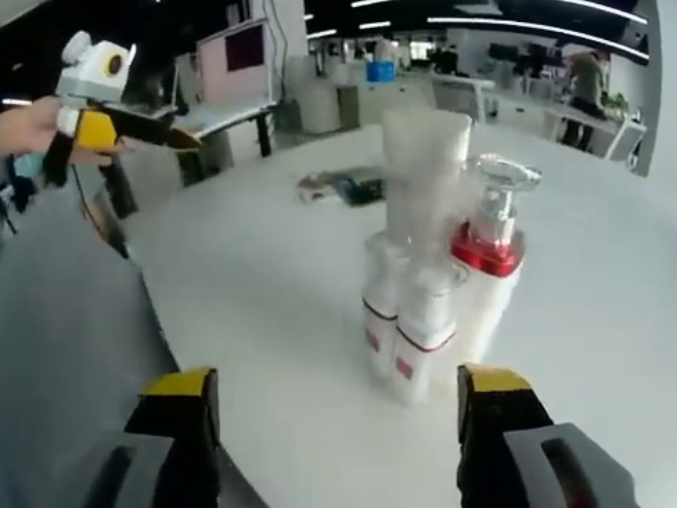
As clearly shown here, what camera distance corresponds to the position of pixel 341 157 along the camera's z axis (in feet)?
2.190

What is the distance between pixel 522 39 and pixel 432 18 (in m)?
1.573

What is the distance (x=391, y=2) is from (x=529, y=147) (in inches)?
198.08

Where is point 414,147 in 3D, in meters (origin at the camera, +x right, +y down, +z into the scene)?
(0.042, -0.058, 0.149)

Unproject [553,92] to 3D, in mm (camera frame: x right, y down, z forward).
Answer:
(2877, -2127, 2688)

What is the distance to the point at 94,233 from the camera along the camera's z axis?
302 millimetres

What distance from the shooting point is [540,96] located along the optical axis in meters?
2.826

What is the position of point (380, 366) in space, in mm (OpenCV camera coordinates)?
(29, 79, 195)

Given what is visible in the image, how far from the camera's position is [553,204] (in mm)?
423

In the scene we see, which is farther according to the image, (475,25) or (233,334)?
(475,25)

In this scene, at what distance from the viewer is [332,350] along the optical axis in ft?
0.804

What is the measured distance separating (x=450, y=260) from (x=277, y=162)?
616mm

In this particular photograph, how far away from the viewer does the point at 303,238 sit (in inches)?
15.37

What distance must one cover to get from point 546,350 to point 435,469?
0.149 meters

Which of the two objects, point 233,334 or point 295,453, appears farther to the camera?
point 233,334

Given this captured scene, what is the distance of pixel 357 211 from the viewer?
44.3 cm

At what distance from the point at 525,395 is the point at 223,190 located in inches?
23.85

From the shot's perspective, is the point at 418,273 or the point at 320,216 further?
the point at 320,216

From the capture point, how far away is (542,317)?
24.1 centimetres

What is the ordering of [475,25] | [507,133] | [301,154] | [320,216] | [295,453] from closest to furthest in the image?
[295,453] → [320,216] → [301,154] → [507,133] → [475,25]

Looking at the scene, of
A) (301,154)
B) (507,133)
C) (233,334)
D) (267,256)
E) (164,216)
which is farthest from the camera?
(507,133)

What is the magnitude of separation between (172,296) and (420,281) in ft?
0.985

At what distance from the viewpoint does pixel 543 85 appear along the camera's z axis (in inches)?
108.03
